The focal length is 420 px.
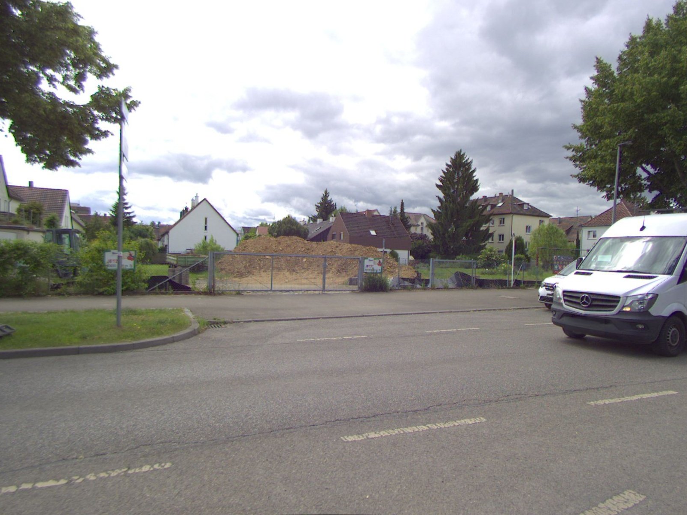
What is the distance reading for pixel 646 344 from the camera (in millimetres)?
8132

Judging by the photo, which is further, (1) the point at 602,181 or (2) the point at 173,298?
(1) the point at 602,181

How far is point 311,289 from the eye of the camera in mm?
15713

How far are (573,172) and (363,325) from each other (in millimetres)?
15789

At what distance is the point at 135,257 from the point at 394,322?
8516 millimetres

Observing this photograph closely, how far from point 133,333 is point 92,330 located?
2.18 feet

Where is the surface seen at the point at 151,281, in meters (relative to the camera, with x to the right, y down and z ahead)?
(-6.51, 0.80, 14.17)

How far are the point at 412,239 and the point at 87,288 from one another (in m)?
71.1

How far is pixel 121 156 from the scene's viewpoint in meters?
8.05

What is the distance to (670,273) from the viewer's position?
780cm

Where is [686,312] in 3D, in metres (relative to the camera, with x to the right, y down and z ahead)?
(6.38, 0.98, 8.03)

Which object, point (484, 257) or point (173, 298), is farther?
point (484, 257)

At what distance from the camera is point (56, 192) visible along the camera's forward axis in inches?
2166

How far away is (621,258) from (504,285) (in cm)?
1043

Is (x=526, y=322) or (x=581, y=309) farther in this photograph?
(x=526, y=322)

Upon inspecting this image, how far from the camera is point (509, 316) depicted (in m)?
11.3

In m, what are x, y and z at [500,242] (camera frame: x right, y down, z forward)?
(28.08, -2.59, 76.76)

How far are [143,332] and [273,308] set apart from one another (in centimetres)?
426

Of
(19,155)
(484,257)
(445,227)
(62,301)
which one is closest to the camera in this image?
(19,155)

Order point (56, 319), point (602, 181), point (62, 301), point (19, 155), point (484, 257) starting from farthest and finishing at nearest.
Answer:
point (484, 257) → point (602, 181) → point (62, 301) → point (19, 155) → point (56, 319)

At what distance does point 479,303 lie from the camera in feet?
45.3

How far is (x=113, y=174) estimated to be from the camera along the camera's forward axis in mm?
7601

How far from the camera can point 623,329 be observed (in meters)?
7.81
